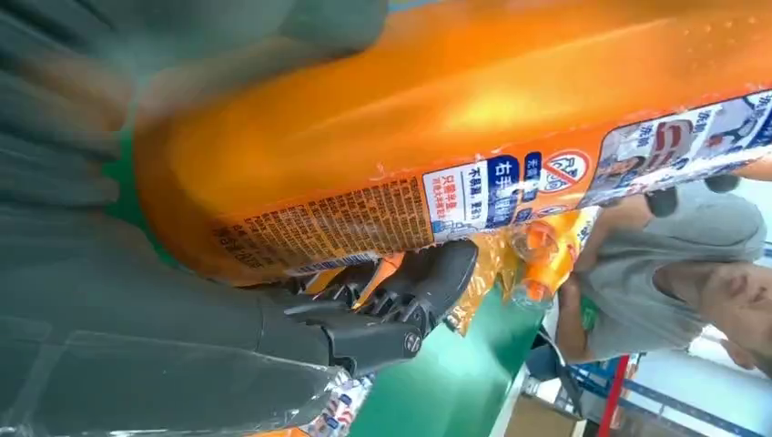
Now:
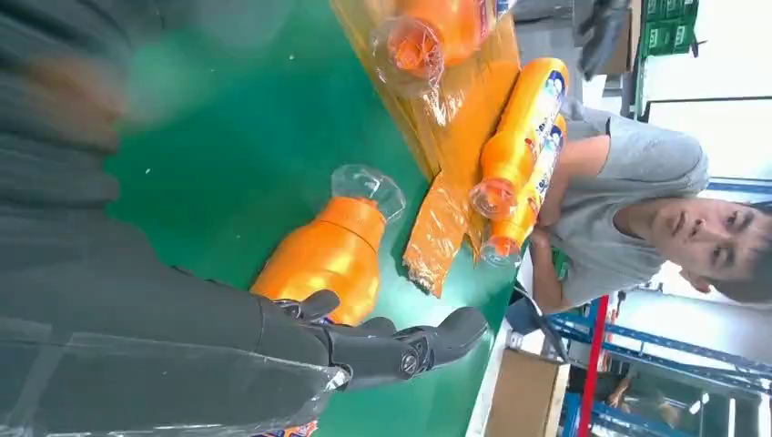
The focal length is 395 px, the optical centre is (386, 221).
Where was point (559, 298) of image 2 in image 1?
[582, 347]
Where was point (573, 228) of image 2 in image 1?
[608, 278]
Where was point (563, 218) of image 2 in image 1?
[598, 266]
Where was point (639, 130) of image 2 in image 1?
[693, 189]
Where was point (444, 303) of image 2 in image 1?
[467, 342]
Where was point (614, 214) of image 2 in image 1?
[655, 271]
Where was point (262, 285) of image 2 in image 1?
hidden
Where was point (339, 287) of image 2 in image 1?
hidden
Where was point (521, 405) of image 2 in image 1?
out of view
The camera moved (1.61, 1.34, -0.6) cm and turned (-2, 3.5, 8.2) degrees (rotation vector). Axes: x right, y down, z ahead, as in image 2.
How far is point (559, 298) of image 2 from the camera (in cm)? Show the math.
In image 1: (582, 347)
Lens distortion: small
With the camera's turn undone = (582, 347) rotated by (2, -3.5, -8.2) degrees = (565, 302)
Parallax in x = 565 - 559 = 6 px, too small to triangulate
Depth ≈ 96.8 cm
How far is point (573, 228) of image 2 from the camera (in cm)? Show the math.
In image 1: (608, 278)
Lens distortion: small
With the camera's turn undone = (608, 278) rotated by (2, -3.5, -8.2) degrees = (581, 233)
Parallax in x = 581 - 573 = 8 px, too small to triangulate
Depth ≈ 85.8 cm
